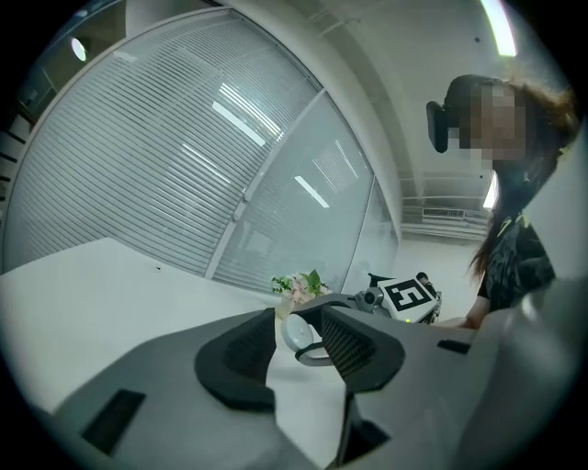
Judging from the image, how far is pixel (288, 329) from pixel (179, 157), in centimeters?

62.8 cm.

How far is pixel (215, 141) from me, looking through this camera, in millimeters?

459 mm.

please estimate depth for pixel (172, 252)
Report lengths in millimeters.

406 mm.

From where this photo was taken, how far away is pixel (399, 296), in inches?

6.1 in.

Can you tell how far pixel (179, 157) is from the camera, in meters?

0.382 m.

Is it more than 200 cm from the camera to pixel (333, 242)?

No.

